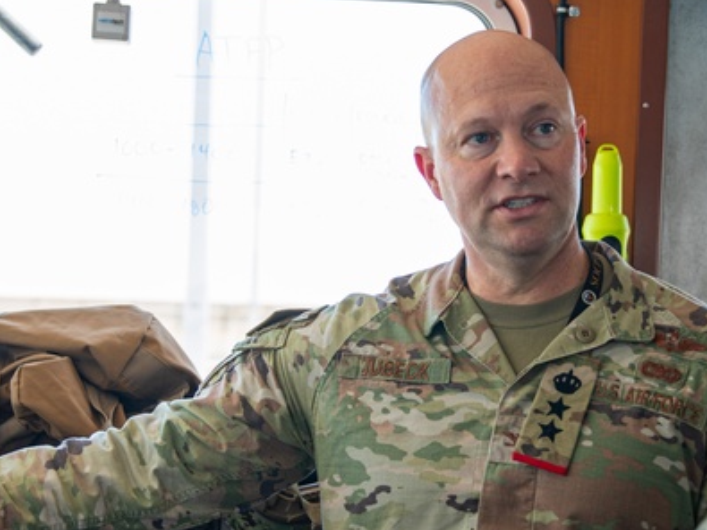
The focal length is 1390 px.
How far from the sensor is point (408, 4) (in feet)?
10.1

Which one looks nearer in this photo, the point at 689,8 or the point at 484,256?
the point at 484,256

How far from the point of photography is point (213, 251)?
3193 mm

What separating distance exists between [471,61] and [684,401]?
64 centimetres

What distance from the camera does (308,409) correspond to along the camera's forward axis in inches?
86.2

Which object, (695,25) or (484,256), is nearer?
(484,256)

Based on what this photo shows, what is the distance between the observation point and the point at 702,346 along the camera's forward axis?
6.72ft

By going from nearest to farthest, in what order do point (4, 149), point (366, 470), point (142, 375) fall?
point (366, 470) → point (142, 375) → point (4, 149)

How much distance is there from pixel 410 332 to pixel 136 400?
0.79 m

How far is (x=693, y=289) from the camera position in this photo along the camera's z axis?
2938 millimetres

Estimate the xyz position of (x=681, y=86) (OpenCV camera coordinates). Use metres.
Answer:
(0.70, -0.38, 2.96)

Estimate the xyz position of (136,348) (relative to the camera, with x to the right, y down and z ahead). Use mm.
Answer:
(-415, 161, 2721)

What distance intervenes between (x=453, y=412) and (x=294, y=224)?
120 cm

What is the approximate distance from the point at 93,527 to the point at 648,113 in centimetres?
145

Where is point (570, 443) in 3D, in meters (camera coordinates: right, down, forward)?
(0.31, 0.26, 1.97)

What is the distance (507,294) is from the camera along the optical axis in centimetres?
217

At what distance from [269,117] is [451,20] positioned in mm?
460

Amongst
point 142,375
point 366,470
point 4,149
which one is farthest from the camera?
point 4,149

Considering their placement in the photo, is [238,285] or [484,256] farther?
[238,285]

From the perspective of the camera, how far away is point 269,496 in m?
2.42

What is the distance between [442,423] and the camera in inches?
81.1

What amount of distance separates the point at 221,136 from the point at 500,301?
1.17 meters

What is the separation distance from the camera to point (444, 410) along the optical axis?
2072 millimetres
